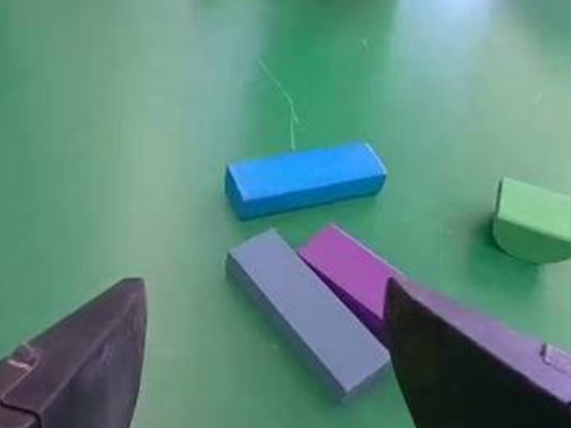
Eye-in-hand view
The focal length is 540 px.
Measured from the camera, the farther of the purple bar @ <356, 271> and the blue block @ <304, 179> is the blue block.
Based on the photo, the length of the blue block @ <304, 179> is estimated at 7.9 centimetres.
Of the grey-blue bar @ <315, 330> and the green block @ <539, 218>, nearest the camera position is the grey-blue bar.
